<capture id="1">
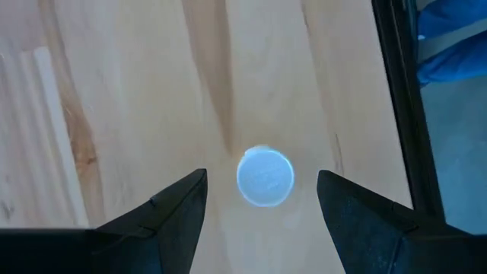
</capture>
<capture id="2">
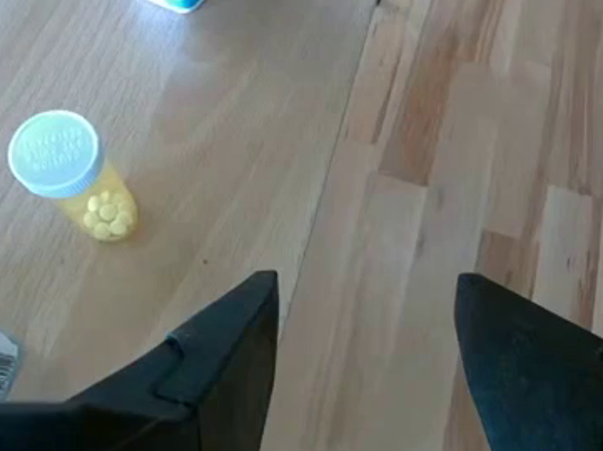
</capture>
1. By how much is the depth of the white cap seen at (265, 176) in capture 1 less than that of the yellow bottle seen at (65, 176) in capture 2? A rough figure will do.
5 cm
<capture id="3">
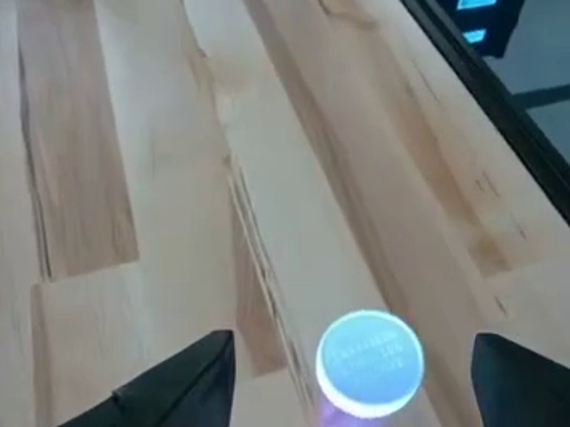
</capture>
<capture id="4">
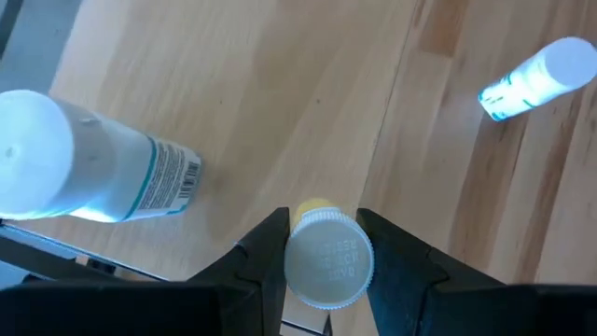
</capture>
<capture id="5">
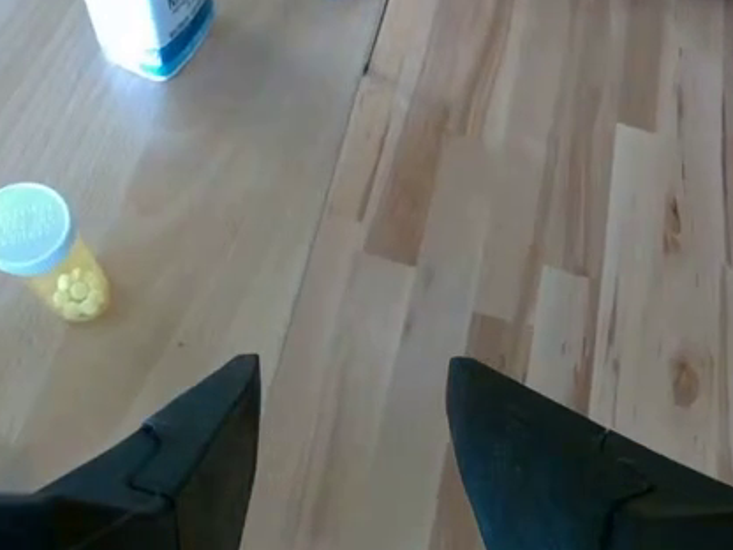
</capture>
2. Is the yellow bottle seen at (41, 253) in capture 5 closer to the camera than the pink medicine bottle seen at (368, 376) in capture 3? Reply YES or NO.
NO
